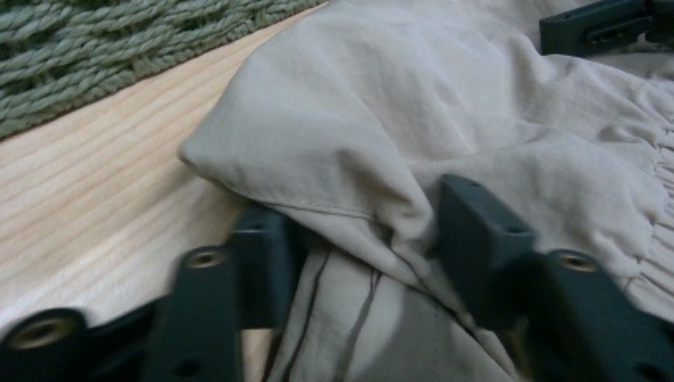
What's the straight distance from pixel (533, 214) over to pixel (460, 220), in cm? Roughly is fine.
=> It's about 3 cm.
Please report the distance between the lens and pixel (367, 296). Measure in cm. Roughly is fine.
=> The depth is 9 cm.
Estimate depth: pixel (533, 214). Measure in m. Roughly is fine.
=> It's about 0.10 m away.
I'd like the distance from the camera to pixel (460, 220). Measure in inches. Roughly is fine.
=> Somewhere near 3 in.
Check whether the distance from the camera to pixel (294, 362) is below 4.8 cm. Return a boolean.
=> false
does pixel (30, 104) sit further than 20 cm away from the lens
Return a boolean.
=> false
